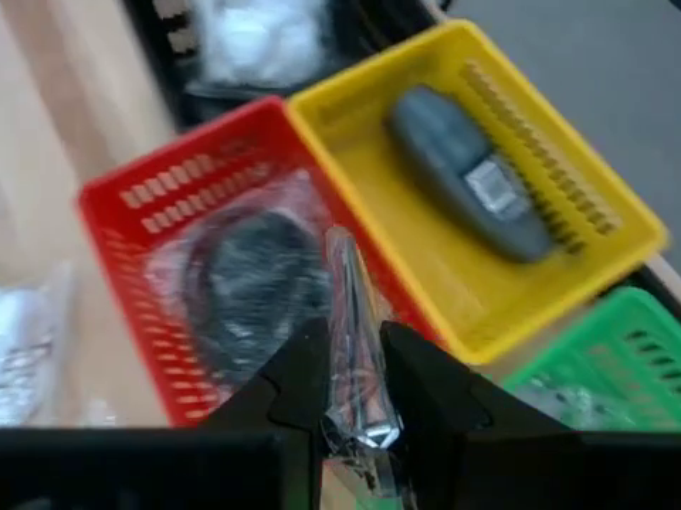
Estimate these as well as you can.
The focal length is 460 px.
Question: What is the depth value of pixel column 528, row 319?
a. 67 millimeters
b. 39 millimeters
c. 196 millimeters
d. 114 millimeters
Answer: c

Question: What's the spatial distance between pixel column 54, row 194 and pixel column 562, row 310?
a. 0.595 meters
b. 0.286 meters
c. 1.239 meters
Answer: b

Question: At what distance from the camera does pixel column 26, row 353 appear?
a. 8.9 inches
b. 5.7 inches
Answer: a

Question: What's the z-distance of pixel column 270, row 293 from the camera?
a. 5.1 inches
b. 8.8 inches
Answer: b

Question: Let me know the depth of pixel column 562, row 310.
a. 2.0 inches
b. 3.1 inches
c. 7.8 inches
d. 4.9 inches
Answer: c

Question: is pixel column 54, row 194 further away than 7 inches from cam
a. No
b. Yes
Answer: b

